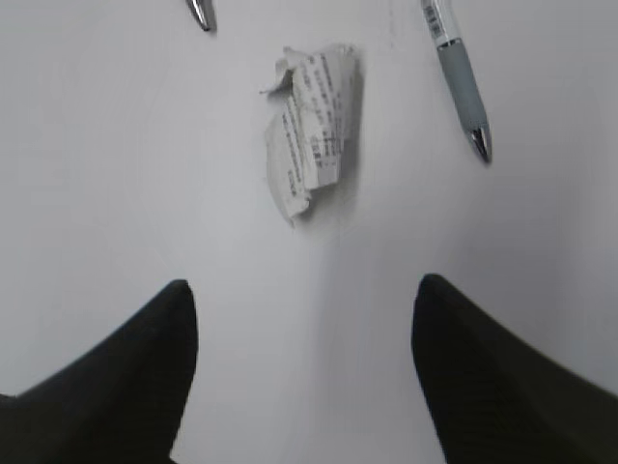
- Give the depth of point <437, 105> relative to the camera. (in cm)
- 21.7 cm
- Measure the straight-line distance from point <437, 105> to point <284, 17>. (in cm)
- 8.1 cm
- what depth is point <284, 17> at
(in cm)
- 21.8 cm
- ok so point <209, 320> and point <284, 179>, which one is further away from the camera in this shot
- point <209, 320>
